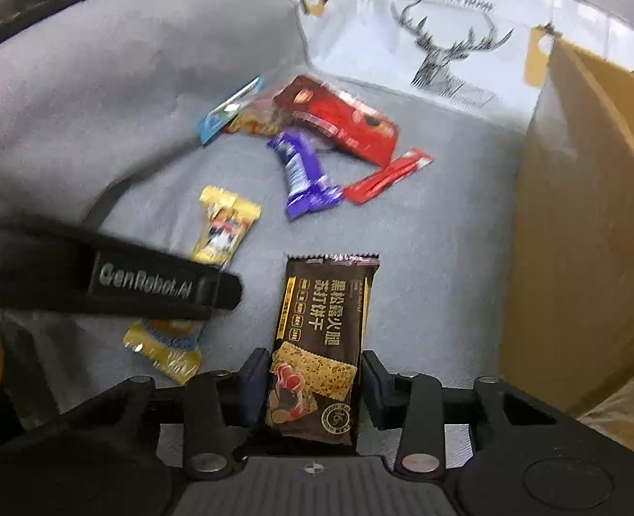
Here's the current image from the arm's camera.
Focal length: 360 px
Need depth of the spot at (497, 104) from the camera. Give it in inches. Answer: 15.4 inches
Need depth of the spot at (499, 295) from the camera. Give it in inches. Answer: 8.1 inches
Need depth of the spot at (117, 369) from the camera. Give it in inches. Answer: 6.7 inches
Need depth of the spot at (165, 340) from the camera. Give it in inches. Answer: 6.4 inches
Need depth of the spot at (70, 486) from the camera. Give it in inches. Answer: 1.6 inches
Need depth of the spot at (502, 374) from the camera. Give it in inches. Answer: 6.5 inches
